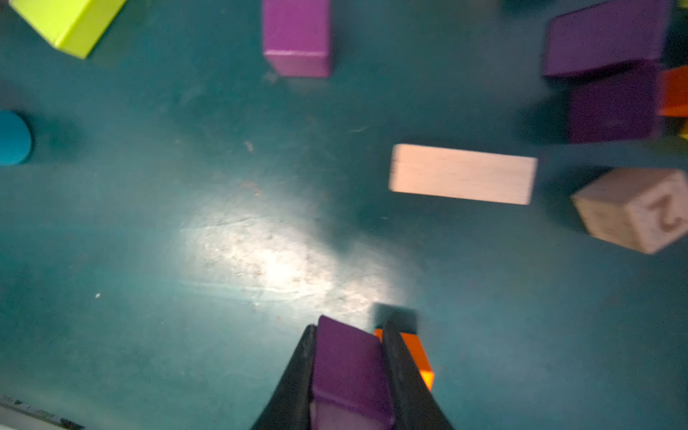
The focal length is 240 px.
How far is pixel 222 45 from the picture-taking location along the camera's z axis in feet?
0.448

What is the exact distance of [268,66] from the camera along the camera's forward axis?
0.453ft

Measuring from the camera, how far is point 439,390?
165 mm

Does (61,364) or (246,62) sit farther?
(61,364)

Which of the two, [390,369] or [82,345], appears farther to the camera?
[82,345]

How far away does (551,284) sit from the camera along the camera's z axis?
156 mm

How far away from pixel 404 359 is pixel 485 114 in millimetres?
132

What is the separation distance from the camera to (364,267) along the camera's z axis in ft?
0.504

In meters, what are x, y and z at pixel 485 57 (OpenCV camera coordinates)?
(0.081, -0.078, 0.138)

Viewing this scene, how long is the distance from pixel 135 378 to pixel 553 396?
0.286 meters

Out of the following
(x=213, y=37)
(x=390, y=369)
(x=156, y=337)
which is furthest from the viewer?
(x=156, y=337)

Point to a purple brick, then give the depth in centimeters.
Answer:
[350, 372], 7.4 centimeters

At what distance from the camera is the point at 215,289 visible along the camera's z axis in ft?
0.508

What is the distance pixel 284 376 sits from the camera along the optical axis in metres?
0.071

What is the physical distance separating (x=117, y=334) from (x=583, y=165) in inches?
12.35

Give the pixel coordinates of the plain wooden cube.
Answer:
(632, 211)

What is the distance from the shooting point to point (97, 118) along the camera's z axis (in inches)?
5.55

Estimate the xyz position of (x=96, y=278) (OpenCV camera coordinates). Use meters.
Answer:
(-0.158, 0.045, 0.153)

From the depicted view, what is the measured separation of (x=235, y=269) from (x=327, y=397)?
10.9cm
